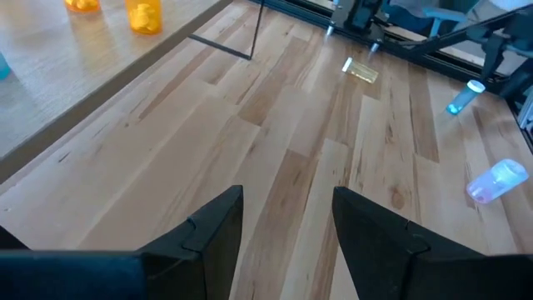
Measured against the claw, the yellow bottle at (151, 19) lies left.
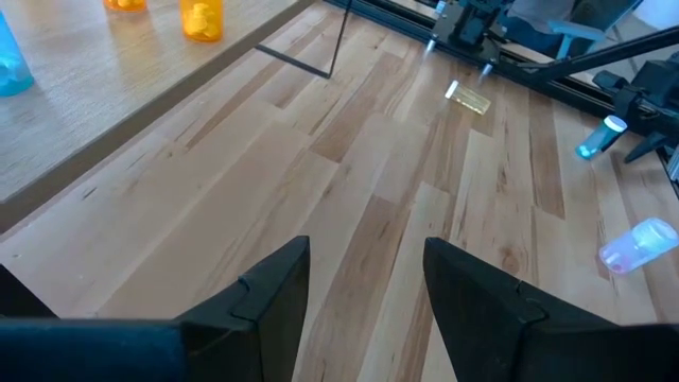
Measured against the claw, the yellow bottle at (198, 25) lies left.
